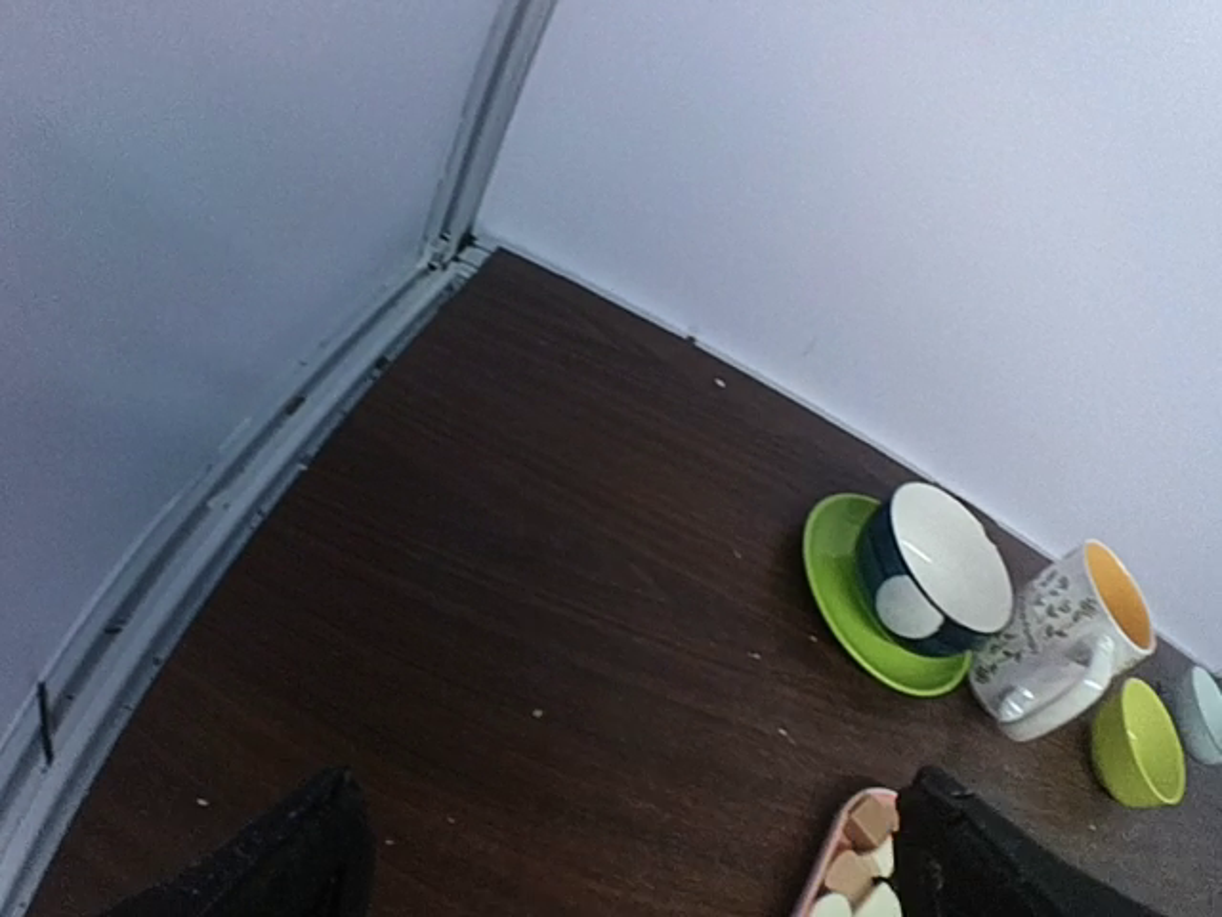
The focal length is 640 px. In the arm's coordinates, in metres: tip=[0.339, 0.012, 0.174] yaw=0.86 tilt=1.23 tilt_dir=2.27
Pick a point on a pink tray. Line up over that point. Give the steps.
Pink tray: pixel (837, 841)
Where the gripper would land: (455, 894)
Offset right in the picture ≈ 0.173 m
Offset up in the picture ≈ 0.032 m
Picture right, in the arm's axes = (cos(yaw), sin(yaw)) = (cos(0.86), sin(0.86)) = (0.652, 0.758)
Picture up, in the arm's axes = (-sin(yaw), cos(yaw)) = (-0.758, 0.652)
Move = offset right × picture right + offset up × picture up = 0.173 × (0.652, 0.758) + 0.032 × (-0.758, 0.652) = (0.089, 0.152) m
Target = tip + move = (0.339, 0.012) + (0.089, 0.152) = (0.428, 0.164) m
Length of the move = √(0.089² + 0.152²) = 0.176 m
Lined up already (within 0.02 m)? 0.176 ≥ 0.02, so no
